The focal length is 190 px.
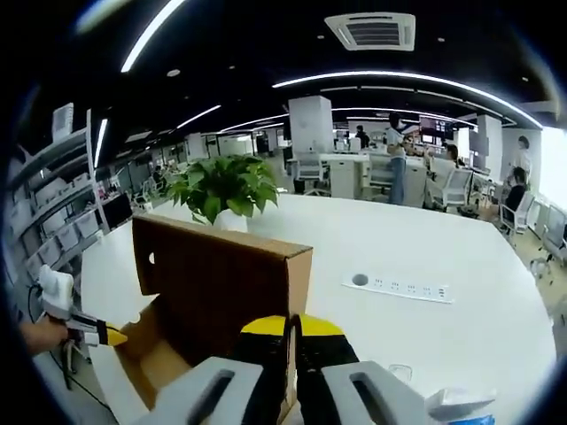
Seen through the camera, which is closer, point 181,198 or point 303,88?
point 181,198

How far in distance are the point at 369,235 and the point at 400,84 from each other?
5214mm

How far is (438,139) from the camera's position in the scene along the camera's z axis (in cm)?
216.0

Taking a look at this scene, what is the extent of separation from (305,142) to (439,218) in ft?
16.170

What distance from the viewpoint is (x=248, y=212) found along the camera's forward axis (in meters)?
0.572

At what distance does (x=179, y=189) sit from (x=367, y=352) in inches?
25.82

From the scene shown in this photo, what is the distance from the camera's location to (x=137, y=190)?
13.576ft

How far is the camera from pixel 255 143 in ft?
17.482

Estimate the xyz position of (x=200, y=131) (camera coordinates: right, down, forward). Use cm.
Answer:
(-300.7, -315.5, 499.2)

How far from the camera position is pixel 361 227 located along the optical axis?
2.166ft

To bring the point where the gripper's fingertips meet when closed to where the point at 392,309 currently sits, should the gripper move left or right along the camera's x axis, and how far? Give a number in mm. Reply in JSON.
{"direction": "right", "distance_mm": 191}

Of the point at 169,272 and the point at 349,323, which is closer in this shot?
the point at 169,272

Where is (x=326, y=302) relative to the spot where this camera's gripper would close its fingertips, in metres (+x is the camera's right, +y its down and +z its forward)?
(0.059, 0.101, 0.239)

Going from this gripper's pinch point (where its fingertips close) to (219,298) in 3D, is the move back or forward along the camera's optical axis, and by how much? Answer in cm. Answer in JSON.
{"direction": "forward", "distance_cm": 5.8}

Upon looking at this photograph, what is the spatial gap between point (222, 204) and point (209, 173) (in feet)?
0.358

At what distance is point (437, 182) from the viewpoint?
6.519 feet

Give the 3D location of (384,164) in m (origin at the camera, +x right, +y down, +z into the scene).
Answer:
(1.421, -0.993, 2.552)

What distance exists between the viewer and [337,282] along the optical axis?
1.367 ft

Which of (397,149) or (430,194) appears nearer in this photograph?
(397,149)

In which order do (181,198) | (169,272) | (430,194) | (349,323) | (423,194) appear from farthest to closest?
(423,194) → (430,194) → (181,198) → (349,323) → (169,272)

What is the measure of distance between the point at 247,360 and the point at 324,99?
19.404 feet

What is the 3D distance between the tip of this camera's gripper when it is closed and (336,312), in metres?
0.251

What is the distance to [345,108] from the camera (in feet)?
16.431

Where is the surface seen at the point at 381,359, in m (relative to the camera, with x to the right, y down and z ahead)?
(0.146, 0.217, 0.226)

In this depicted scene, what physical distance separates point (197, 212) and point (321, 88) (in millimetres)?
5397

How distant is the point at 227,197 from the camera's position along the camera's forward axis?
0.535 m

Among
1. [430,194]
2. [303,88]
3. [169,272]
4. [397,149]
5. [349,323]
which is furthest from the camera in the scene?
[303,88]
